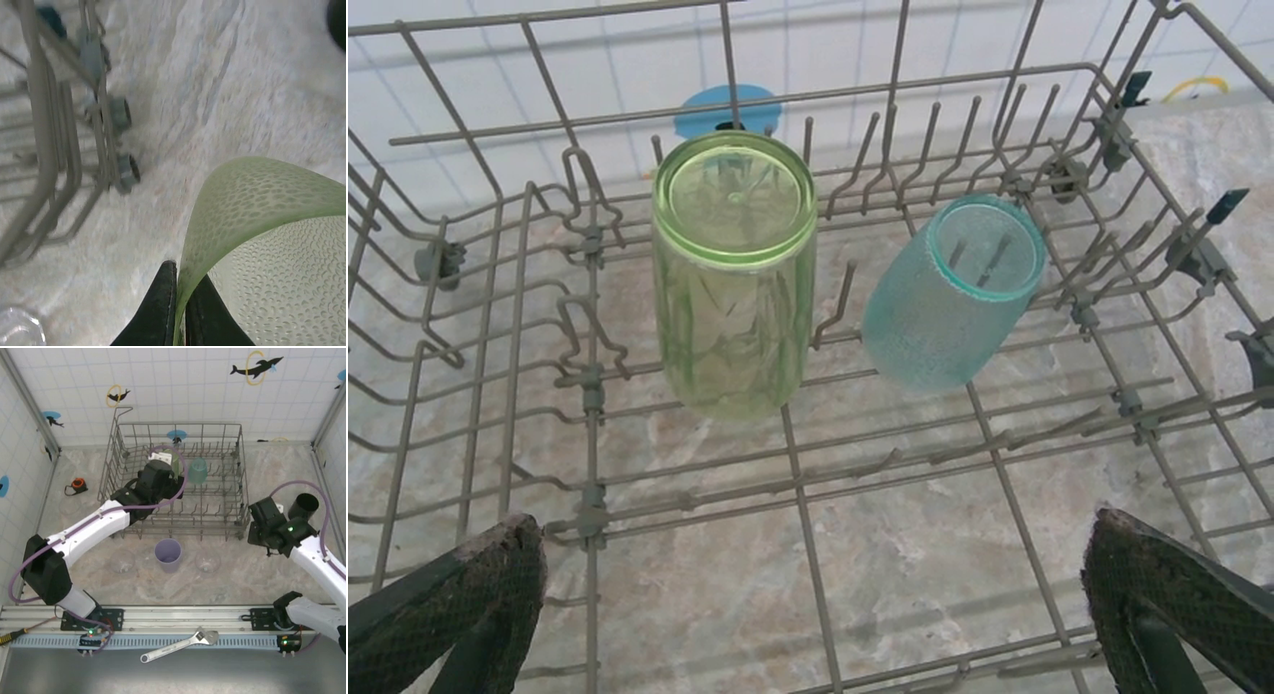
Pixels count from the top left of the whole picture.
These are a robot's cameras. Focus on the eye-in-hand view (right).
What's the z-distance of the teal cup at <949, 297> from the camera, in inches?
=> 9.8
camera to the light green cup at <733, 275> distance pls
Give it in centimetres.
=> 20.0
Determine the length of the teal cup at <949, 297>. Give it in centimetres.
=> 11.2
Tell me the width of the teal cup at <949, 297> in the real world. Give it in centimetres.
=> 6.4
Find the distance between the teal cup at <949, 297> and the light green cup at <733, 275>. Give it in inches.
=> 4.0
